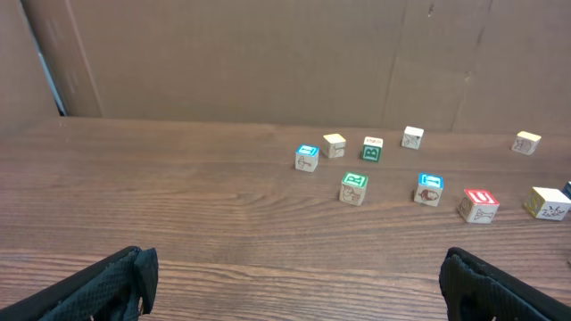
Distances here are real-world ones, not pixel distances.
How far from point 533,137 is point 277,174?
1.515 ft

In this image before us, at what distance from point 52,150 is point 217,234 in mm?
392

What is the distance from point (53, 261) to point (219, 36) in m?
0.450

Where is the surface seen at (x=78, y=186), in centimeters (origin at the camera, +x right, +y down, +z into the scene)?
(-30.0, 3.7, 41.3)

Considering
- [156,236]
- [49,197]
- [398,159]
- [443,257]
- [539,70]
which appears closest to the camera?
[443,257]

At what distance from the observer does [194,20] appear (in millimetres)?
551

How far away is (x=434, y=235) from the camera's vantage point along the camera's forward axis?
0.337 m

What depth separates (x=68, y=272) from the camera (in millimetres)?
288

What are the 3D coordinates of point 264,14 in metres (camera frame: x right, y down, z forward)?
(-0.041, -0.270, 0.532)

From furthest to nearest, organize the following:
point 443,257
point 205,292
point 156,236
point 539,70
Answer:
point 539,70 > point 156,236 > point 443,257 > point 205,292

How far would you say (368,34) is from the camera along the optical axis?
0.530 meters

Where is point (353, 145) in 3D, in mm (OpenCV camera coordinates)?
(124, -29, 537)

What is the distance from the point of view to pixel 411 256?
31.1 cm

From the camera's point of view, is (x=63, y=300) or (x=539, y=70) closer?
(x=63, y=300)

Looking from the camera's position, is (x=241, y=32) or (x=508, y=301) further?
(x=241, y=32)

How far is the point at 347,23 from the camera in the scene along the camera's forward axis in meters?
0.524

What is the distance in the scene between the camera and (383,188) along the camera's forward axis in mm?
421

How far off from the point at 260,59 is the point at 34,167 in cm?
42.8

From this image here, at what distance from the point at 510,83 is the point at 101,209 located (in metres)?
0.730

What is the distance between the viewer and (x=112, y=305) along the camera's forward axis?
3.27 inches

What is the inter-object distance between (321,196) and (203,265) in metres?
0.179

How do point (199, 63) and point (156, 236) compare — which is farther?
point (199, 63)

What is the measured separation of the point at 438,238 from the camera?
1.093 feet
